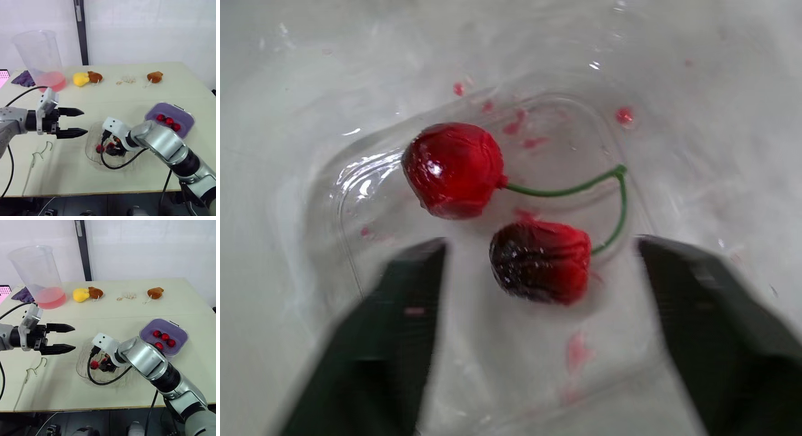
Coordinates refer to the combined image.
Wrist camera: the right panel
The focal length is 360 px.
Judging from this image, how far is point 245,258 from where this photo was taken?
125mm

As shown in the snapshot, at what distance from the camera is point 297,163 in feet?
0.421

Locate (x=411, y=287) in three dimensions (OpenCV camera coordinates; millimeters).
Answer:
(-22, 15, 77)

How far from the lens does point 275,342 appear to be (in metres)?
0.121

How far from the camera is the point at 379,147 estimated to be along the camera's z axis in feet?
0.419

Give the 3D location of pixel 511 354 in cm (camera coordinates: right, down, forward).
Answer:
(0.0, 4.5, 11.6)

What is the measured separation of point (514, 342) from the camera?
0.116 m

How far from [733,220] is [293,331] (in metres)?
0.155

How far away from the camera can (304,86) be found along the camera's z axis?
0.432ft

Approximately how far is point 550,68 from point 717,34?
2.45 inches

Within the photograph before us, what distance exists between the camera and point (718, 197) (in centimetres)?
12.1

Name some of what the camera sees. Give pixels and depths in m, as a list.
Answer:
- green stem (585, 188): 0.124 m

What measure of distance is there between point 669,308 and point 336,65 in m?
0.139

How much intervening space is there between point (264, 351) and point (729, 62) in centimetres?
19.2

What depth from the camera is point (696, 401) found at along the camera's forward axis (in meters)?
0.075
